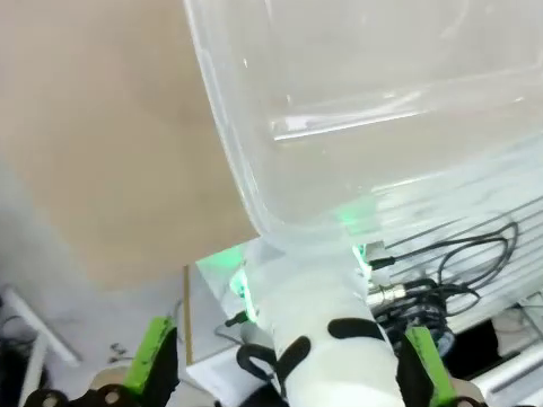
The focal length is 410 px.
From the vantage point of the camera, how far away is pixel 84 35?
0.234m

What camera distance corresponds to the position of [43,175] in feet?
0.904

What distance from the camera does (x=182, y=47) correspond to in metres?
0.253

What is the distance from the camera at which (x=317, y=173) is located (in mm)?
317

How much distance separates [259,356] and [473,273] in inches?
15.49

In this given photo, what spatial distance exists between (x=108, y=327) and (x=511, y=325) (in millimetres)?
1417

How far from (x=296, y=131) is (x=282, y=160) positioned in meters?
0.025

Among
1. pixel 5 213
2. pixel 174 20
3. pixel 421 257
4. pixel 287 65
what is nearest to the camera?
pixel 174 20

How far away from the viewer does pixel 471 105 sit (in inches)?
12.10

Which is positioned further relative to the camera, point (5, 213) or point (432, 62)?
point (5, 213)

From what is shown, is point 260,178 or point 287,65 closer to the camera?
point 287,65

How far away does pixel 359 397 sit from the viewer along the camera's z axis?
0.314 m

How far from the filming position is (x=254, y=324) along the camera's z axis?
47.4 centimetres

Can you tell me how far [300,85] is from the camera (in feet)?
0.915

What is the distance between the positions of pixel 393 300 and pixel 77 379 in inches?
64.14

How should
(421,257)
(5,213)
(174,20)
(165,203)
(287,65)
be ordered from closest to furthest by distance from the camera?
(174,20) < (287,65) < (165,203) < (421,257) < (5,213)

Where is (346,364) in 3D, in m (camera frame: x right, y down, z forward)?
(0.064, 0.137, 0.327)

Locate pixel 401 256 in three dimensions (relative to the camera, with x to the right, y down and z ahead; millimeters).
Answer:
(182, 72, 549)

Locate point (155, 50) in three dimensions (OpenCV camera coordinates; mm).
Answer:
(-76, -102, 250)

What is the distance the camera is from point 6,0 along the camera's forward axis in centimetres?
20.8

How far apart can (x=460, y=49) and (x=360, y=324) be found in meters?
0.253

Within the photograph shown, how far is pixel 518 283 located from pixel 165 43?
28.26 inches

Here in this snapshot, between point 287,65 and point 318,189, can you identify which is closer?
point 287,65
